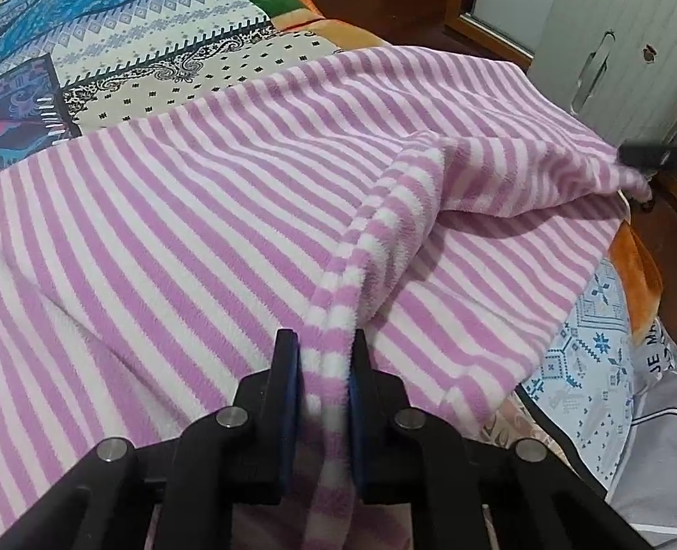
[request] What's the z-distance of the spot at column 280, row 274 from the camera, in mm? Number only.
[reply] 145
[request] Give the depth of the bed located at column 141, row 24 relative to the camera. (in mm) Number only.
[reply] 301
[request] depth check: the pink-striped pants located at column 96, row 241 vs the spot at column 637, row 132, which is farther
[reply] spot at column 637, row 132
